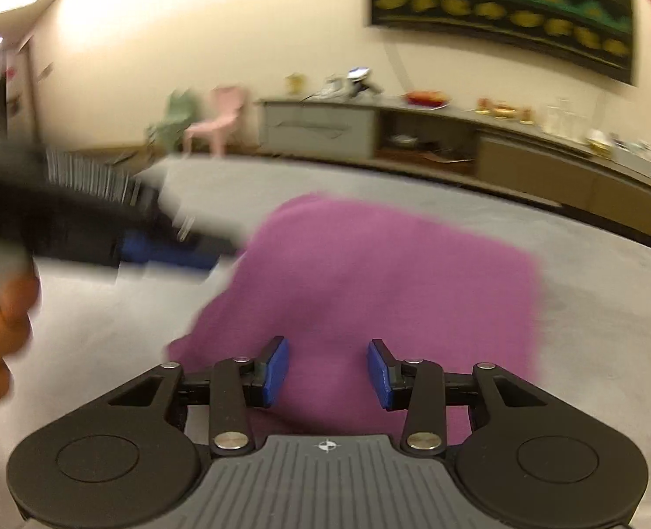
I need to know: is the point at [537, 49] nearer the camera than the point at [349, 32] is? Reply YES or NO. YES
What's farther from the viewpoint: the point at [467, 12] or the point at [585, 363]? point at [467, 12]
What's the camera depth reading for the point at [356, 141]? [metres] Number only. 1.52
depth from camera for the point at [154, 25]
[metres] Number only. 1.77
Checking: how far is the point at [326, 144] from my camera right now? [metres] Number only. 1.59
